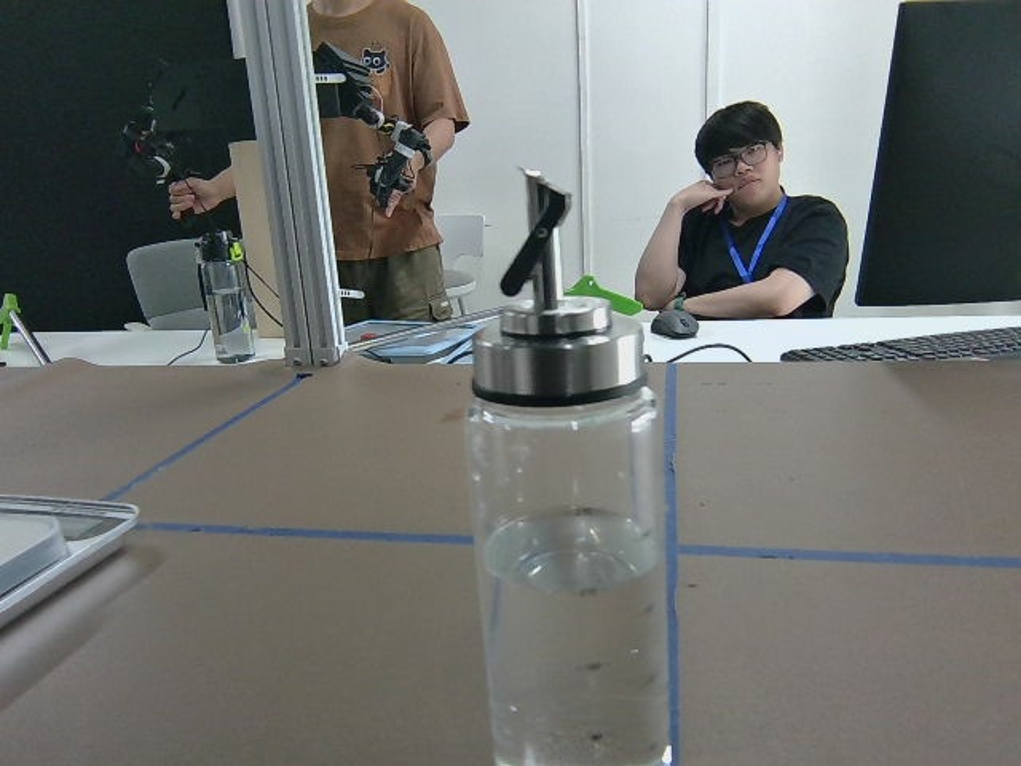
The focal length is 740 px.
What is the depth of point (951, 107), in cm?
76.7
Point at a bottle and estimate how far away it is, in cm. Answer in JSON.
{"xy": [220, 254], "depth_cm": 130.7}
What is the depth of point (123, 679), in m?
0.333
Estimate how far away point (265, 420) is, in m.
0.685
